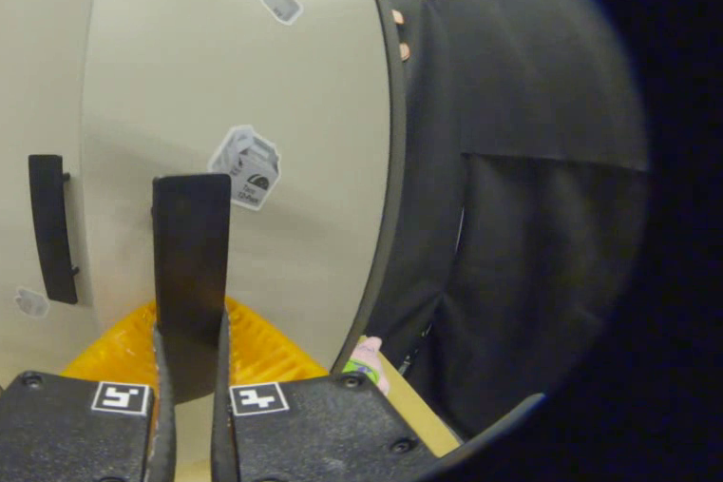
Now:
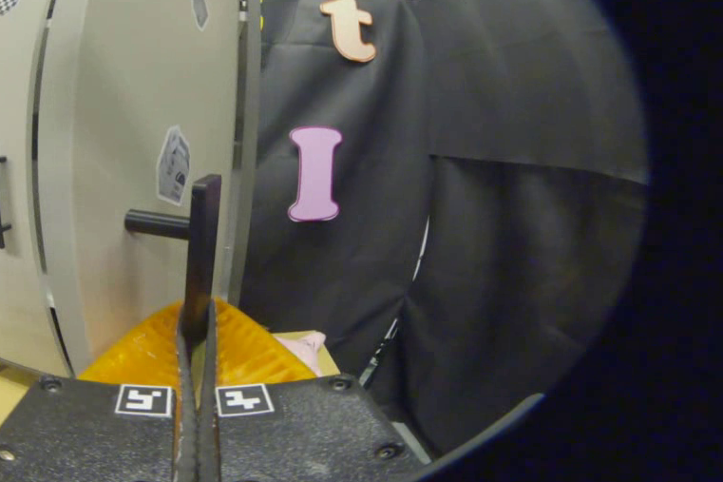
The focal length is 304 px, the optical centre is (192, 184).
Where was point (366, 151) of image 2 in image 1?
[406, 151]
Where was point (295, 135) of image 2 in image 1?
hidden
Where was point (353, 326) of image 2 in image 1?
[395, 325]
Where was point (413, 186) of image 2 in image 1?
[448, 185]
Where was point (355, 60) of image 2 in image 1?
hidden
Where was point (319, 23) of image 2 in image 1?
hidden
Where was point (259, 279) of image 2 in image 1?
hidden
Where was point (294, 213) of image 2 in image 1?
hidden
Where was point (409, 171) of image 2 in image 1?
[445, 170]
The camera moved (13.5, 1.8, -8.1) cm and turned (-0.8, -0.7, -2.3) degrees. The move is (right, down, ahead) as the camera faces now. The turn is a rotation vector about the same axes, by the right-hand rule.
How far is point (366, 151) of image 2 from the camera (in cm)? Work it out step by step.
Match in image 1: (406, 151)
Lens distortion: too large to triangulate
Depth ~ 85.4 cm
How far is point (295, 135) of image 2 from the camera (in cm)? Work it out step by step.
Match in image 1: hidden, so can't triangulate
Depth ~ 85.5 cm
